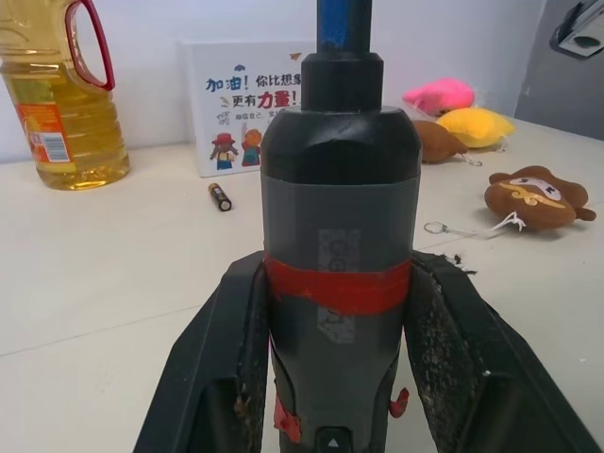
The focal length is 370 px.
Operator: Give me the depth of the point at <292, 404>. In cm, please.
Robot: Around 9.5 cm
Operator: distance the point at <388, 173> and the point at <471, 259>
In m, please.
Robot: Around 0.264 m
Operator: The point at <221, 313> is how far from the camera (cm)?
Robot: Around 6.8 cm
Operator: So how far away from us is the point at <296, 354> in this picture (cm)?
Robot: Around 8.6 cm
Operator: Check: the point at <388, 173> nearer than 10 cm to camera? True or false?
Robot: True
